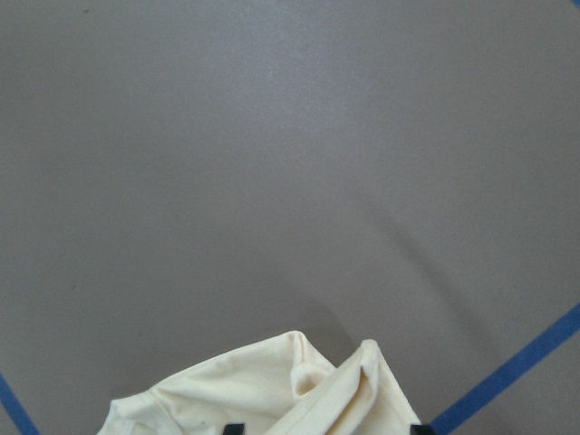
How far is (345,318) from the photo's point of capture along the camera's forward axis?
228 millimetres

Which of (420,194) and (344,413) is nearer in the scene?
(344,413)

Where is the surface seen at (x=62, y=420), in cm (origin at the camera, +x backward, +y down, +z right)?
(-24.4, 12.0, -13.4)

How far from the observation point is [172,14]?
0.26m

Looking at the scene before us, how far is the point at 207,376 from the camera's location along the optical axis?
228 mm

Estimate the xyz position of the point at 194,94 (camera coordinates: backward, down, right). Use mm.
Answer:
(-254, -74, -59)

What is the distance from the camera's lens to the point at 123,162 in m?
0.26

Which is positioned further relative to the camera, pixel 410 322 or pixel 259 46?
pixel 259 46

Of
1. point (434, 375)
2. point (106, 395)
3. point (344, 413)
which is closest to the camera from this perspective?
point (344, 413)

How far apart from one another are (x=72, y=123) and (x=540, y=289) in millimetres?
288

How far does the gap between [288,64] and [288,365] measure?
17.0 centimetres

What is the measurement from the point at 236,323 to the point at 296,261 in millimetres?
49

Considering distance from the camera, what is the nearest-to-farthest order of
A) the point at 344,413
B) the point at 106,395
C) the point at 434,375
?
the point at 344,413, the point at 434,375, the point at 106,395

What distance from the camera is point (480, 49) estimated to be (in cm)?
23.1

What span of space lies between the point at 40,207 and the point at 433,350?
24.7 cm

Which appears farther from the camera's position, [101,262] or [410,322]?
[101,262]

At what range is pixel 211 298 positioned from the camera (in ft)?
0.78

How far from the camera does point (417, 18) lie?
0.24 m

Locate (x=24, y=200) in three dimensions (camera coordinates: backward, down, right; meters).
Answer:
(-0.264, -0.010, -0.169)

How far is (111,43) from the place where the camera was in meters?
0.27

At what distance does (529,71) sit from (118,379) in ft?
0.94

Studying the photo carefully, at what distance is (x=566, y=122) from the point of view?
221 millimetres
